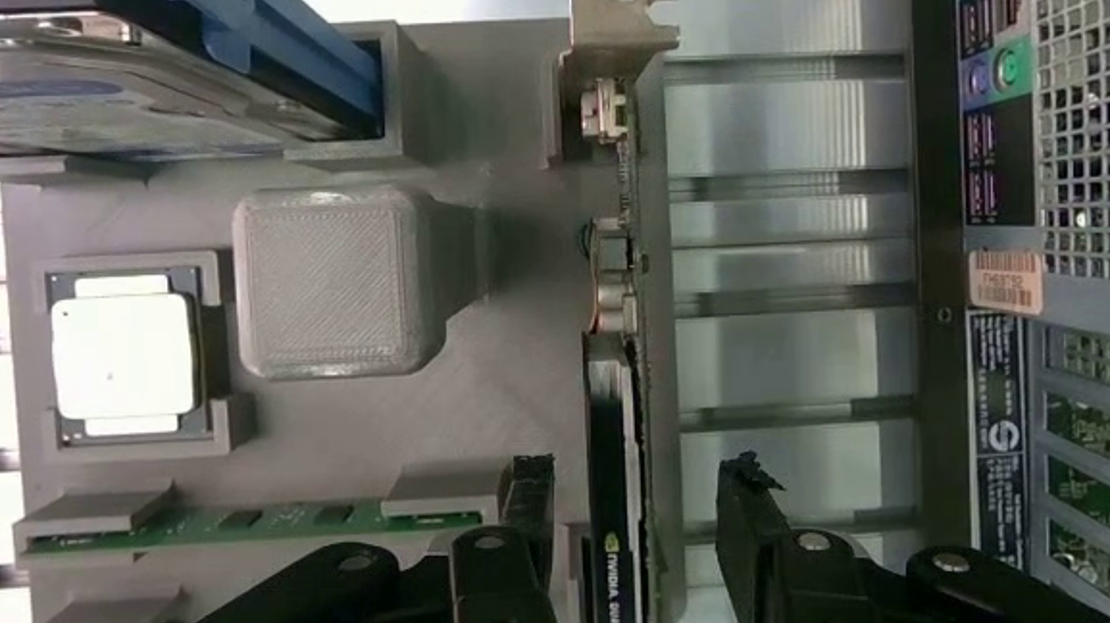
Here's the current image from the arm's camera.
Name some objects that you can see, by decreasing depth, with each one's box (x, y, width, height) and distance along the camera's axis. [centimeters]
green RAM stick: [25, 500, 458, 58], 23.3 cm
gray plastic box: [233, 183, 242, 196], 10.9 cm

